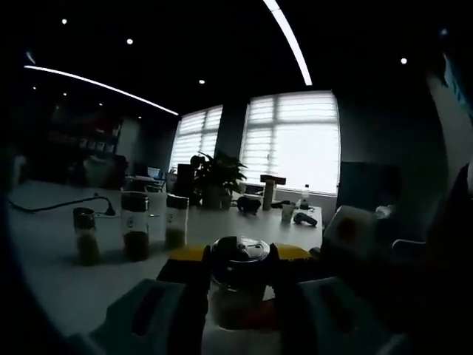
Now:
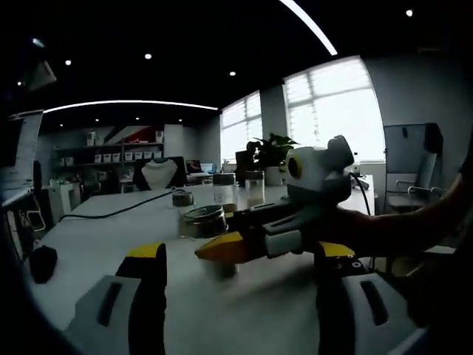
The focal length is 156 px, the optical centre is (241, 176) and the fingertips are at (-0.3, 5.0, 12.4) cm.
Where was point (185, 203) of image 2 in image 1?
[87, 225]
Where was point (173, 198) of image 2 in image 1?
[74, 217]
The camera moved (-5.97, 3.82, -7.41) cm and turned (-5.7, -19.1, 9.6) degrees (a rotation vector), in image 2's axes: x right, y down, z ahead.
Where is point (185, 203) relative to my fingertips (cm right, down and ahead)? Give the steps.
Match in image 1: (87, 225)
Lens distortion: too large to triangulate
Estimated depth: about 28.3 cm
Right of the camera: about -10.9 cm
Down from the camera: about 5.2 cm
From the fingertips = (right, down, depth) - fingertips = (-10.9, 5.2, 28.3) - (-0.3, 5.0, 12.4) = (-10.6, 0.2, 15.9) cm
Between the fingers? no
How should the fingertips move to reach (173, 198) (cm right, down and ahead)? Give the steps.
Match in image 1: (74, 217)
Lens distortion: too large to triangulate
Estimated depth: about 28.2 cm
Right of the camera: about -13.4 cm
Down from the camera: about 4.2 cm
From the fingertips = (right, down, depth) - fingertips = (-13.4, 4.2, 28.2) - (-0.3, 5.0, 12.4) = (-13.1, -0.8, 15.8) cm
Between the fingers? no
